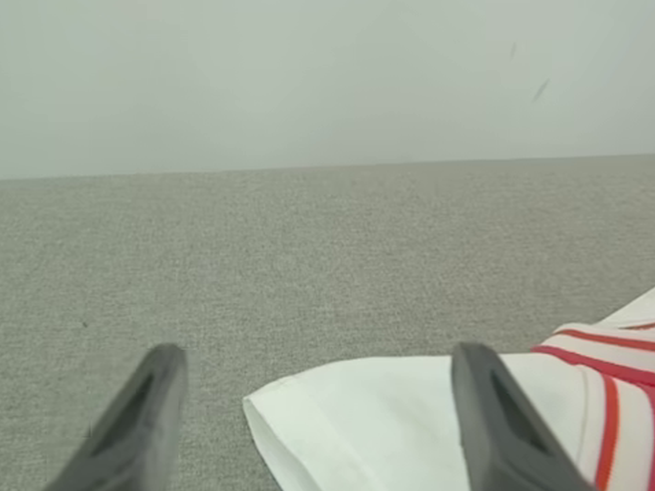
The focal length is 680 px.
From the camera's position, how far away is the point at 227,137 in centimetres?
58.9

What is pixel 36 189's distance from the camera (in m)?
0.40

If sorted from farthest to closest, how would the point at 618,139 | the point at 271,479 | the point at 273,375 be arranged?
1. the point at 618,139
2. the point at 273,375
3. the point at 271,479

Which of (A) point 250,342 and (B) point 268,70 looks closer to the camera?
(A) point 250,342

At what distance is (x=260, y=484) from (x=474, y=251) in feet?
0.54

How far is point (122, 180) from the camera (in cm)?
41.5

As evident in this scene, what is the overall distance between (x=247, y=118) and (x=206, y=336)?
35.2cm

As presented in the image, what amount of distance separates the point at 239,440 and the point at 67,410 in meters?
0.06

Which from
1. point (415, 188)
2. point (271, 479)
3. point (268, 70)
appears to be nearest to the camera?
point (271, 479)

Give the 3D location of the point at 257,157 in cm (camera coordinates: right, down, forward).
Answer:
(-6.3, -7.8, 60.1)

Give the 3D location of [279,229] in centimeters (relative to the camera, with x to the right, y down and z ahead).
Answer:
(-2.5, -0.8, 34.2)

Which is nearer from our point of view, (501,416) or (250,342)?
(501,416)

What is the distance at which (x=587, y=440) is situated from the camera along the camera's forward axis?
0.533ft

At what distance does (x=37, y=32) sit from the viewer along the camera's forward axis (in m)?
0.53

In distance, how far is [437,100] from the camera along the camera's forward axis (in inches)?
23.69

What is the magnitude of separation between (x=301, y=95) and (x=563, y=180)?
25.0 cm

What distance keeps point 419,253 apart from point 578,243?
80 mm

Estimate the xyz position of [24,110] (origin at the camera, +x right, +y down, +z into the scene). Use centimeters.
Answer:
(-25.0, -11.1, 55.2)

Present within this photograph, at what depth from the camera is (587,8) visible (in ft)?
1.91

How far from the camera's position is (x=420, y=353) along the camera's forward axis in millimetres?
256

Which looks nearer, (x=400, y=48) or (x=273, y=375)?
(x=273, y=375)

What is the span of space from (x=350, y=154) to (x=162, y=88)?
0.17m

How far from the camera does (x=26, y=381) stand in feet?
0.79
